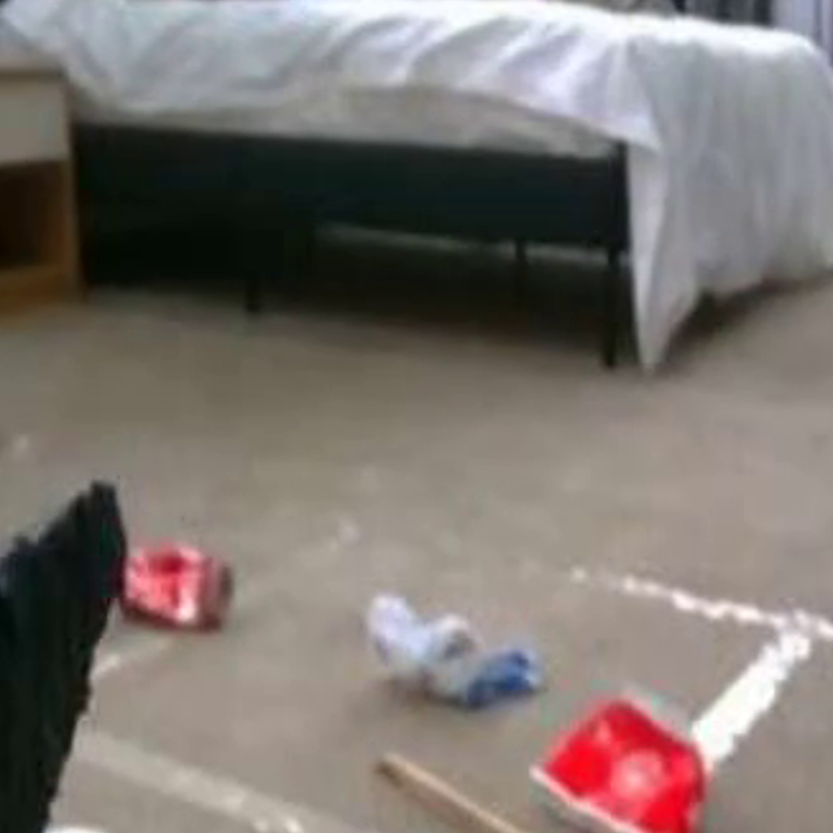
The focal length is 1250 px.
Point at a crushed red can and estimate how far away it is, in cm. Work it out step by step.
Pixel: (627, 775)
Opposite edges: (568, 735), (699, 816)
Span in the image = sqrt((699 - 568)**2 + (816 - 735)**2) = 154 px
Real span ~ 14.3 cm
Depth = focal length * real span / span in the image = 1250 * 14.3 / 154 = 116.1 cm
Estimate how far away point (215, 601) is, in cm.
145.4
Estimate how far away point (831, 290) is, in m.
3.587
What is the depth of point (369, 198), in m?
2.876
